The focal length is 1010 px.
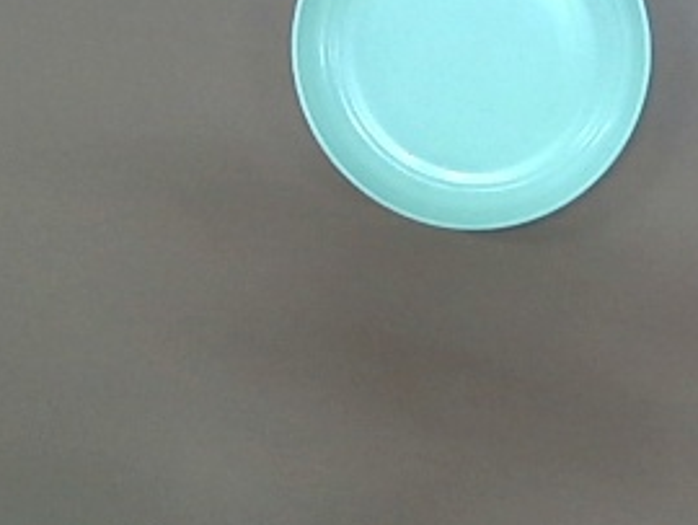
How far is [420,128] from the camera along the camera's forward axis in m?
0.57

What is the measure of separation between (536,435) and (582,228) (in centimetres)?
13.5

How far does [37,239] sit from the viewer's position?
0.65 metres

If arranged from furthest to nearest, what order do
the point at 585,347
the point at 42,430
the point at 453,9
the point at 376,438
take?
1. the point at 42,430
2. the point at 376,438
3. the point at 585,347
4. the point at 453,9

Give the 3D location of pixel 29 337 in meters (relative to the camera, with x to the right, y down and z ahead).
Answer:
(-0.195, 0.045, 0.673)

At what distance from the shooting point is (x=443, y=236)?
0.60m

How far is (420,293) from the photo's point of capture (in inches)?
24.09

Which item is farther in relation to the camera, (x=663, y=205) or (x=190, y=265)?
(x=190, y=265)

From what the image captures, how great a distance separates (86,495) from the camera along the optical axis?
0.70 m

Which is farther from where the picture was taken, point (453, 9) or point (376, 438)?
point (376, 438)

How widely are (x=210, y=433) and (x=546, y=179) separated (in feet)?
0.89

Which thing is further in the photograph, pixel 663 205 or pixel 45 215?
pixel 45 215

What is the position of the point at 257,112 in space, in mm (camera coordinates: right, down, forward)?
(-52, -89, 602)

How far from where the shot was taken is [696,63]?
54.0 centimetres

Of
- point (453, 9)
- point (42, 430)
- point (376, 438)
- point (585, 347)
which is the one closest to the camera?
point (453, 9)

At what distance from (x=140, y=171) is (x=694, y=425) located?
0.37 m

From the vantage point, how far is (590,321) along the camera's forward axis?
1.953 feet

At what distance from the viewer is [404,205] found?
0.57 meters

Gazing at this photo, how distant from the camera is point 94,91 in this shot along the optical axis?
618 millimetres

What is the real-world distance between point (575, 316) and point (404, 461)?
0.471ft

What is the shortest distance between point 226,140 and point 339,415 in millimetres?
183

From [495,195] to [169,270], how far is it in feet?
0.68

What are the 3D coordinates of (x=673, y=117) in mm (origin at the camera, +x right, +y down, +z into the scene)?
(186, -83, 552)
